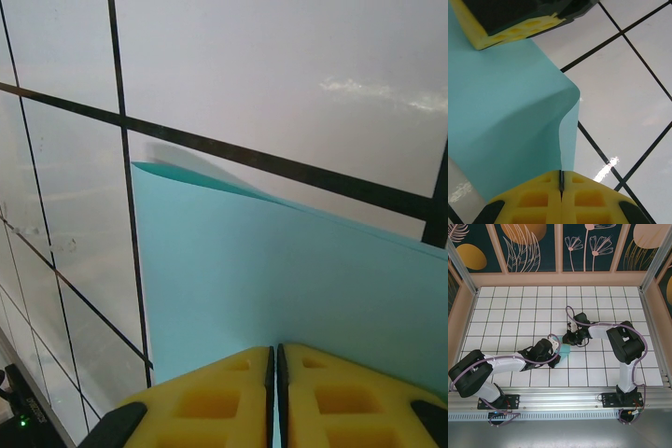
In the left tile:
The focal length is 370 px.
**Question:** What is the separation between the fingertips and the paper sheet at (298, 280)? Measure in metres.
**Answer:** 0.025

